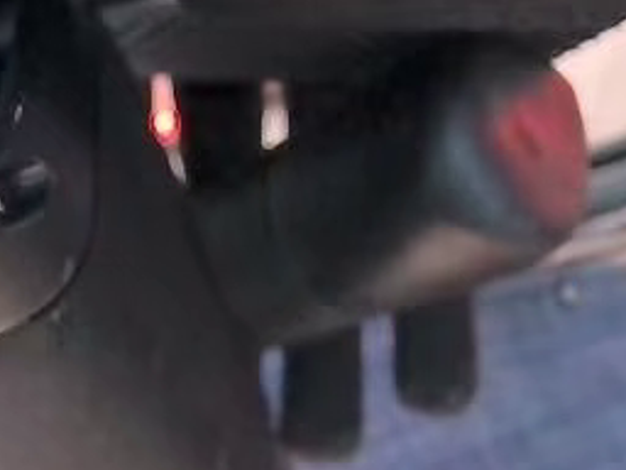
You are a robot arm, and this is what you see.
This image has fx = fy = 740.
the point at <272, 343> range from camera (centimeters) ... 10.5
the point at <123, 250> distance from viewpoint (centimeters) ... 5.9
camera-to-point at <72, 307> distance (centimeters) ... 5.6
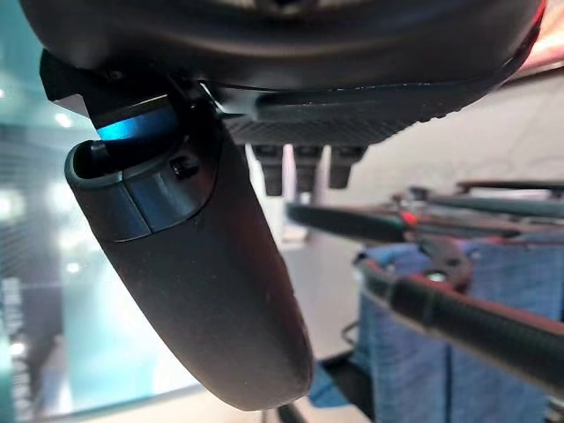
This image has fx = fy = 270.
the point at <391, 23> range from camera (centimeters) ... 4.0
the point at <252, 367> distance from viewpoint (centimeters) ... 7.7
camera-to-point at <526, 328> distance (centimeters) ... 12.5
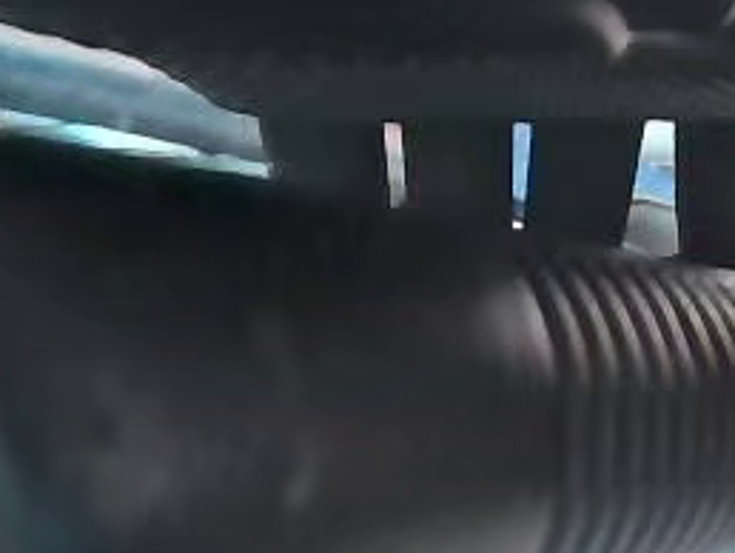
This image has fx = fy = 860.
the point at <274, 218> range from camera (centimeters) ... 5.5
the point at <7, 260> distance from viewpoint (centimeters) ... 4.6
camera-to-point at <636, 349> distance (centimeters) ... 6.2
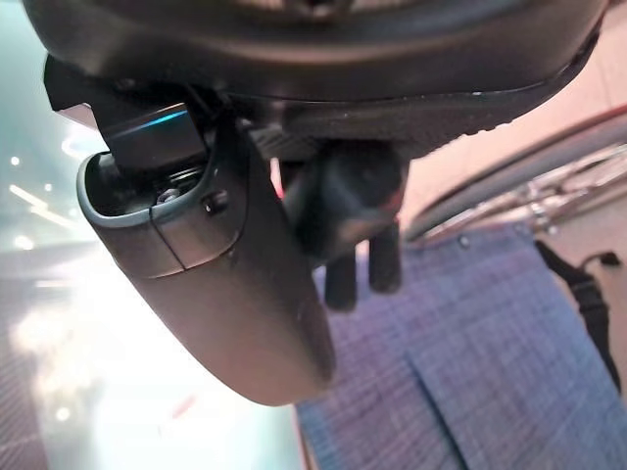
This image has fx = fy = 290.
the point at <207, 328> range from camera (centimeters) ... 7.1
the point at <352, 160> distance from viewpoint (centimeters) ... 7.5
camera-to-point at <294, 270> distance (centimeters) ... 7.4
